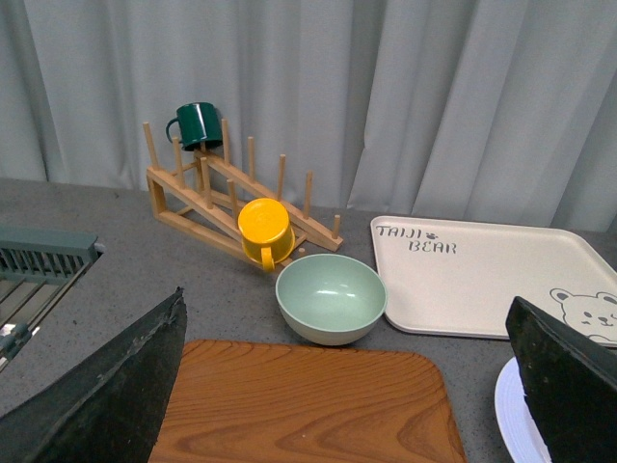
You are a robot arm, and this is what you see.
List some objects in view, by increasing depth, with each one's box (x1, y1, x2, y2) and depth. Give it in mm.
- white plate: [495, 358, 551, 463]; 353 mm
- brown wooden board: [149, 340, 467, 463]; 388 mm
- yellow mug: [238, 198, 295, 272]; 492 mm
- green bowl: [276, 254, 388, 345]; 525 mm
- white bear tray: [371, 216, 617, 346]; 596 mm
- gray dish rack: [0, 225, 99, 370]; 636 mm
- dark green mug: [166, 102, 223, 151]; 663 mm
- wooden mug rack: [143, 119, 343, 268]; 708 mm

